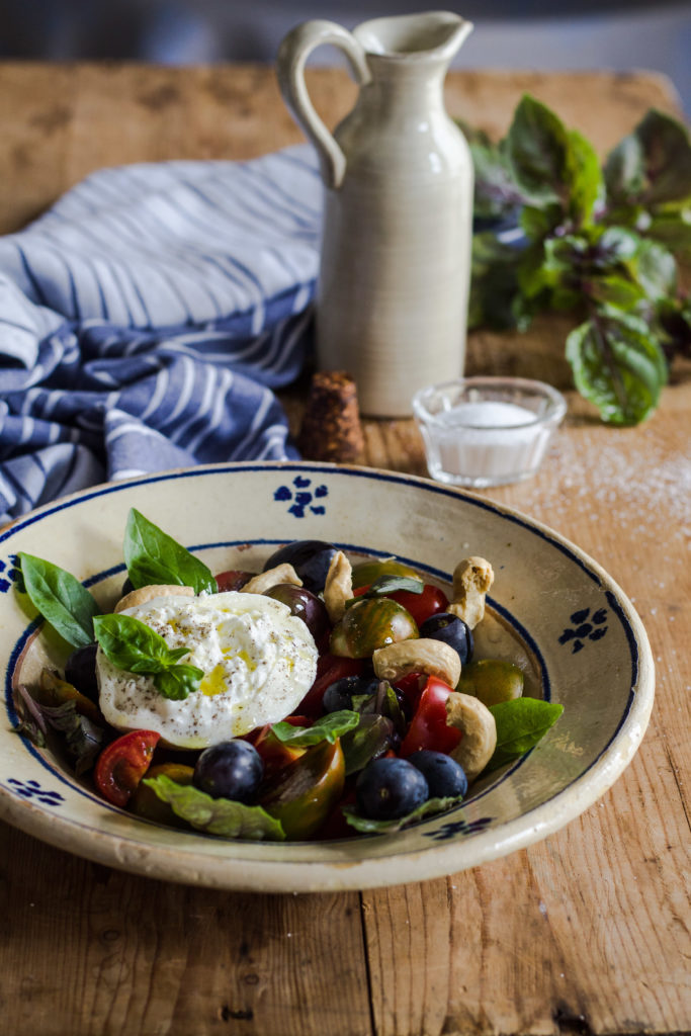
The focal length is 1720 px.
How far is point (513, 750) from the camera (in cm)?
64.1
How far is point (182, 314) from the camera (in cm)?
95.2
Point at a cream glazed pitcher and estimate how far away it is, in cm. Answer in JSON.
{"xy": [389, 207], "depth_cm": 88.9}
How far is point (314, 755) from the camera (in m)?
0.622
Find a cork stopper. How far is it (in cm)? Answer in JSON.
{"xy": [332, 420], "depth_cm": 88.8}
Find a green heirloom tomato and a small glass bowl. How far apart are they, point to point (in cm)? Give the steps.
Green heirloom tomato: pixel (307, 789), depth ≈ 61.2 cm
Small glass bowl: pixel (487, 428), depth ≈ 85.6 cm
Difference in the image plane ≈ 16.4 cm
Depth difference = 85.6 - 61.2 = 24.4 cm
Distance = √(difference in the image plane² + depth difference²) = √(16.4² + 24.4²) = 29.4 cm
